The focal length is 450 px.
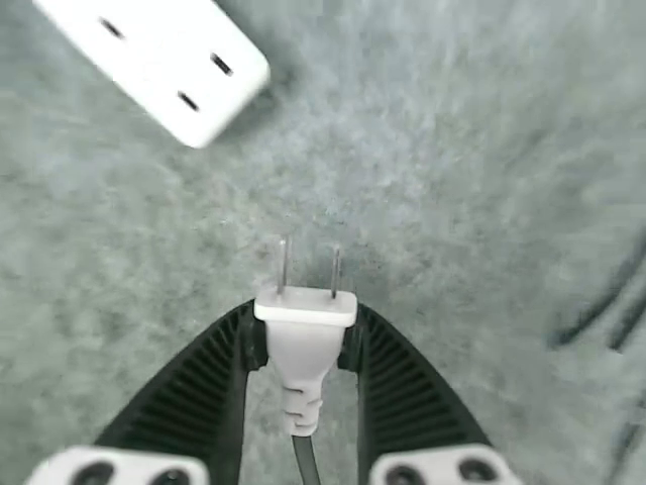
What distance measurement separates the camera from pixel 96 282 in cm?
14.5

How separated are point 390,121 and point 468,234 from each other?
49mm

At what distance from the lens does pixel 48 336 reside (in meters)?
0.148

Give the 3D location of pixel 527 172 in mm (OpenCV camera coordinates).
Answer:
(66, -24, 154)

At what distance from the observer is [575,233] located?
164 mm

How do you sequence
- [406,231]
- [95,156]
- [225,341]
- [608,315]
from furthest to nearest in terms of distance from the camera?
[608,315], [406,231], [95,156], [225,341]

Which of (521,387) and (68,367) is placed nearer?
(68,367)

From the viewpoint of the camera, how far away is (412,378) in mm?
99

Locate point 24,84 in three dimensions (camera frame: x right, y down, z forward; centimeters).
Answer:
(-8.4, -4.3, 12.5)

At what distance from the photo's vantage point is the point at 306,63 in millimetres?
133

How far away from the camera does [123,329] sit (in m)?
0.151

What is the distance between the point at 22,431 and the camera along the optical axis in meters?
0.157

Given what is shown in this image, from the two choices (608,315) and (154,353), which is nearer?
(154,353)

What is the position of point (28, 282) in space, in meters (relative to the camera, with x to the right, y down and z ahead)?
(-0.095, 0.012, 0.142)

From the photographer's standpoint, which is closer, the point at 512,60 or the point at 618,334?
the point at 512,60

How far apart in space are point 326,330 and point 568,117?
0.350ft

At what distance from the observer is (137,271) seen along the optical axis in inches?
5.74

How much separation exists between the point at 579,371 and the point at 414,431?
5.19 inches

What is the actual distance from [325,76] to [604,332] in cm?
14.5

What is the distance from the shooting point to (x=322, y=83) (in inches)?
5.33

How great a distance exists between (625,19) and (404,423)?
14.1 centimetres

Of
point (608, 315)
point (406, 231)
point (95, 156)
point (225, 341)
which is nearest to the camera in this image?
point (225, 341)

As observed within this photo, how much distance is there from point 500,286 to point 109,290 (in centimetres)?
13.4
